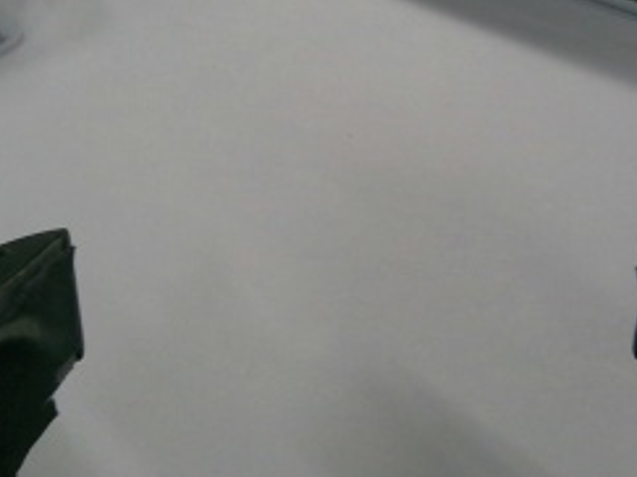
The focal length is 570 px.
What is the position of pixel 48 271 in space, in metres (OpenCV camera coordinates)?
(-0.038, 0.005, 0.079)

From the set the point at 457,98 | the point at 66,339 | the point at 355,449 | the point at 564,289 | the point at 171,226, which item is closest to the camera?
the point at 66,339

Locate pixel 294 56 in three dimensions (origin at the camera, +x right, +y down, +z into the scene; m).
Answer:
(-0.010, -0.075, 0.232)

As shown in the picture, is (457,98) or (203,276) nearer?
(203,276)

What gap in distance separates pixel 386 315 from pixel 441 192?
48 millimetres

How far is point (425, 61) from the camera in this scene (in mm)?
224

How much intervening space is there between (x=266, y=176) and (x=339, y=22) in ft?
0.308

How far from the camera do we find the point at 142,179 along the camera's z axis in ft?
0.640

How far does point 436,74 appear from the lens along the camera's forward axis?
0.219 meters

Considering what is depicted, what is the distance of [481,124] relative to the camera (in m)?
0.201

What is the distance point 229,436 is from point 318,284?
4.8cm

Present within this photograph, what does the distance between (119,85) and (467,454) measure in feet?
0.609

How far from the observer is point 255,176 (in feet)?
0.632

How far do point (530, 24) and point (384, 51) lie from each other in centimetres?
6.3

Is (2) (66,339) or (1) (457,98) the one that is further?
(1) (457,98)

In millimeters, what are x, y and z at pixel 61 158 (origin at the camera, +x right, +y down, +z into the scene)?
(-93, -29, 203)

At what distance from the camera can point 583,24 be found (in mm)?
232

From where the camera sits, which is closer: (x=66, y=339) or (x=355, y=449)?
(x=66, y=339)

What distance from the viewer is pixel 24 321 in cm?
7.3

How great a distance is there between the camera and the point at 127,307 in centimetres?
16.5

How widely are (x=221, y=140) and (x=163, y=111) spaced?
3.0 centimetres

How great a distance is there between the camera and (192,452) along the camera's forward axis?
0.459ft

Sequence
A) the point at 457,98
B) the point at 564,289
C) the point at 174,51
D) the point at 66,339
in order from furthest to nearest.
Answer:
the point at 174,51 > the point at 457,98 > the point at 564,289 > the point at 66,339
